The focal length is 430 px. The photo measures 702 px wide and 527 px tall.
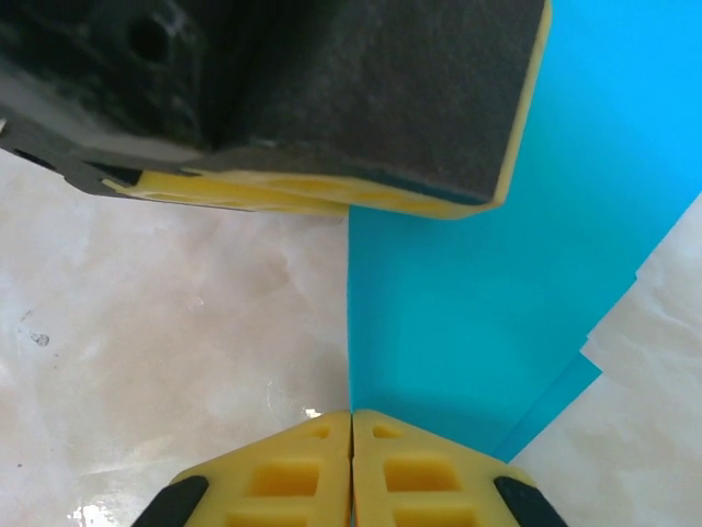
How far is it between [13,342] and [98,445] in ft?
0.141

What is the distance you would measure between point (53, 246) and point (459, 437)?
140 mm

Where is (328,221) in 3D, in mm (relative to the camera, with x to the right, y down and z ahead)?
(-8, -16, 143)

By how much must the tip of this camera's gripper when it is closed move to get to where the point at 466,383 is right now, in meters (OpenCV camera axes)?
(0.032, -0.002, 0.030)

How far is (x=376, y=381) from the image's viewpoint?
123 mm

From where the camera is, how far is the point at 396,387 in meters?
0.123

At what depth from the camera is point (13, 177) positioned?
150mm

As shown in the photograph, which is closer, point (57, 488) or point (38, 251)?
point (57, 488)

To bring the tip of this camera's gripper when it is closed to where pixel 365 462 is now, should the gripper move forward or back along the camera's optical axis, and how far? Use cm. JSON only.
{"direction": "back", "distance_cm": 2.6}

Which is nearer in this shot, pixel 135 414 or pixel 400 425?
pixel 400 425

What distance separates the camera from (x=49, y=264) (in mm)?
138

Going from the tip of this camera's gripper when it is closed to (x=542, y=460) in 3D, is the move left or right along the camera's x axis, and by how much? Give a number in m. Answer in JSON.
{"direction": "right", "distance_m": 0.051}

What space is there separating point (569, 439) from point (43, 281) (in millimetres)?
164

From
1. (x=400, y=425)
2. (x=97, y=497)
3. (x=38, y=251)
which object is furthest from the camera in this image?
(x=38, y=251)

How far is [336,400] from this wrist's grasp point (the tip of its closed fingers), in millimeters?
28

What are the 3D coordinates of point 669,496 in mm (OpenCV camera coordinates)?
(83, 60, 111)

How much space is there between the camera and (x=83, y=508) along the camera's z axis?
111 mm

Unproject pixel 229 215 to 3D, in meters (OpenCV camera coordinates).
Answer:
(-0.041, -0.018, 0.144)

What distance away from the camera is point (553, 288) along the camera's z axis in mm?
134

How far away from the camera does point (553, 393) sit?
122 mm

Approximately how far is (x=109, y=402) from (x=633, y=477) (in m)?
0.145

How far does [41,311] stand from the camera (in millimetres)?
132

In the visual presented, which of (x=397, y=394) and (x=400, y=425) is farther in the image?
(x=397, y=394)

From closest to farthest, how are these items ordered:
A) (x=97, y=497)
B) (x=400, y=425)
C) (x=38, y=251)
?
(x=400, y=425)
(x=97, y=497)
(x=38, y=251)

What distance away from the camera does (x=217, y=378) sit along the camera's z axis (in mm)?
124

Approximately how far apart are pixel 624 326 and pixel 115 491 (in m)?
0.151

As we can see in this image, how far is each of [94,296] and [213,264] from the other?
0.123 feet
